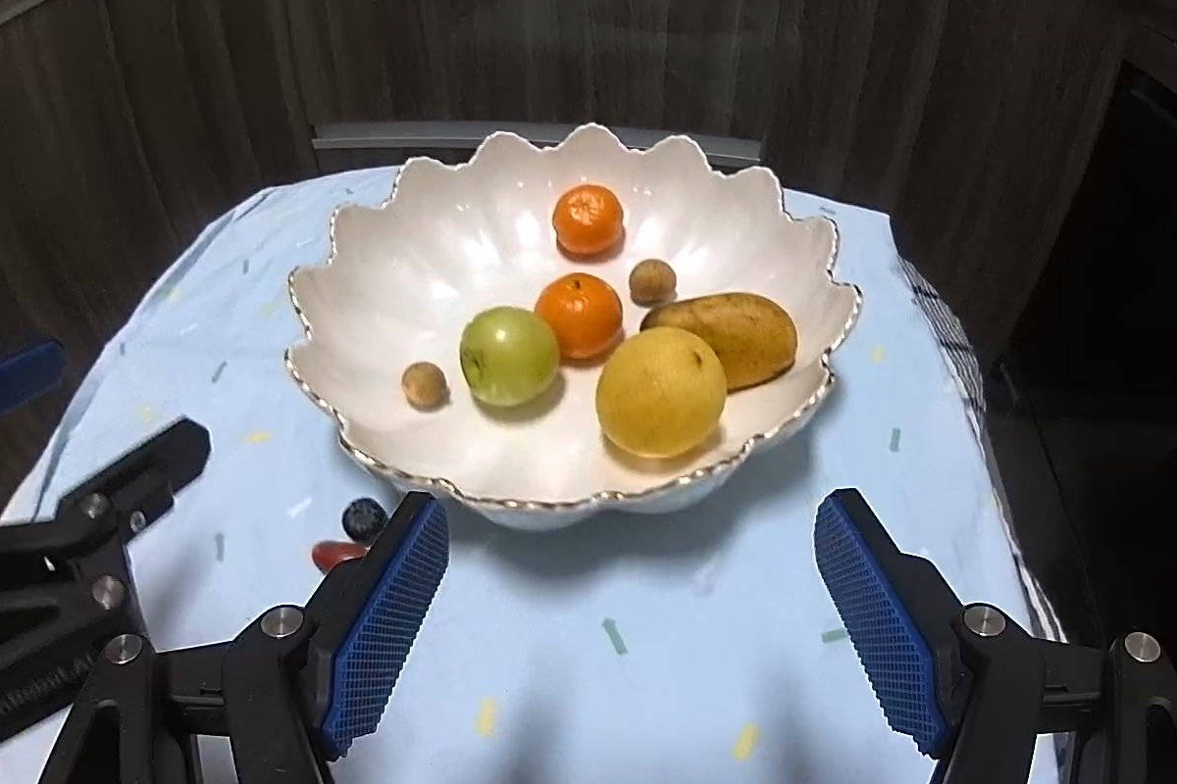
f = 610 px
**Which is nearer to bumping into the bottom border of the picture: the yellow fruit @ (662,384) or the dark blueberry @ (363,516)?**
the dark blueberry

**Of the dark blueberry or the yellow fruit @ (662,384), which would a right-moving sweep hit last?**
the yellow fruit

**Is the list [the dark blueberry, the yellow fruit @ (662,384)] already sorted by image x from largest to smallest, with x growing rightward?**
no

